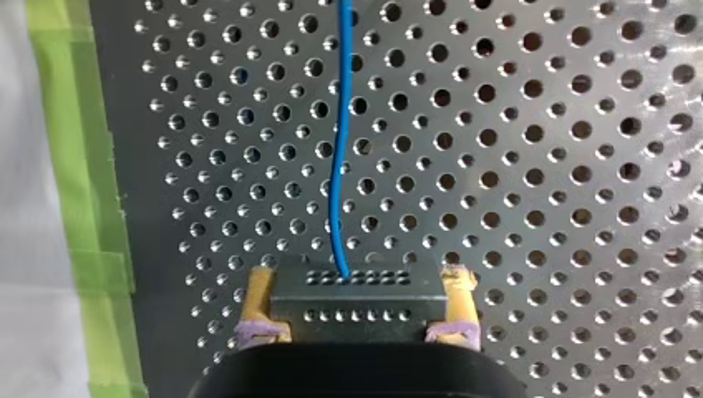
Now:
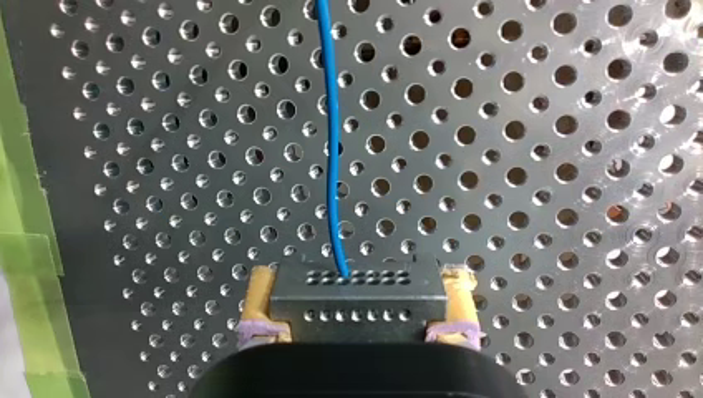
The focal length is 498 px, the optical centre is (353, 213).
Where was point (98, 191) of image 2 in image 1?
[176, 215]
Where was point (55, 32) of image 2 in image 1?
[148, 67]
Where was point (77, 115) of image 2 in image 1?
[162, 143]
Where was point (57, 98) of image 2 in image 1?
[144, 128]
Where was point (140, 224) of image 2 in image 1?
[213, 247]
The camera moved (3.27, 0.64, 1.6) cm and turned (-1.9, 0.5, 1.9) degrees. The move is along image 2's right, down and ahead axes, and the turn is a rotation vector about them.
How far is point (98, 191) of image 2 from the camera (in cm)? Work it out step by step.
Same point in image 1: (176, 215)
Lens distortion: small
Corrected for the turn = (176, 215) rotated by (1.9, -0.5, -1.9) degrees = (171, 204)
Shift in x = 171 - 98 = 73 px
Pixels from centre = 171 - 353 = -182 px
Depth = (focal length * move right - pixels from centre * move ahead) / shift = (498 * 3.27 - (-182) * 1.6) / 73 = (1628.46 - (-291.2)) / 73 = 1919.66 / 73 = 26.3 cm
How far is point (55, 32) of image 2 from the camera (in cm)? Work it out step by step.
Same point in image 1: (148, 67)
Lens distortion: small
Corrected for the turn = (148, 67) rotated by (1.9, -0.5, -1.9) degrees = (136, 55)
Shift in x = 136 - 55 = 81 px
Pixels from centre = 136 - 353 = -217 px
Depth = (focal length * move right - pixels from centre * move ahead) / shift = (498 * 3.27 - (-217) * 1.6) / 81 = (1628.46 - (-347.2)) / 81 = 1975.66 / 81 = 24.4 cm
